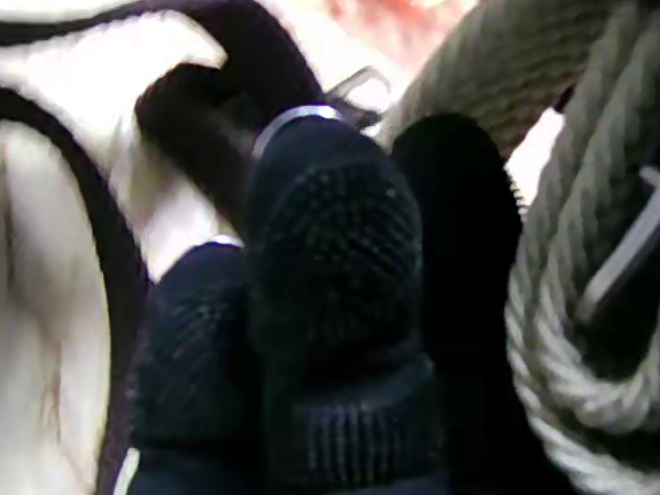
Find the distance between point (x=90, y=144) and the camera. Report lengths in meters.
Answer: Around 0.252 m.
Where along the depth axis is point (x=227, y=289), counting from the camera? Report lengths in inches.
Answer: I'd estimate 3.9 in.
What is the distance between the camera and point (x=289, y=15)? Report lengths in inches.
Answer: Roughly 13.4 in from the viewpoint.
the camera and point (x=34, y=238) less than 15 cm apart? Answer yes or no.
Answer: No.
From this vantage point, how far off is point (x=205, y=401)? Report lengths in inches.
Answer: Estimated at 3.8 in.
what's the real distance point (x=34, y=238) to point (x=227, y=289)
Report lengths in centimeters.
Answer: 14.6 cm
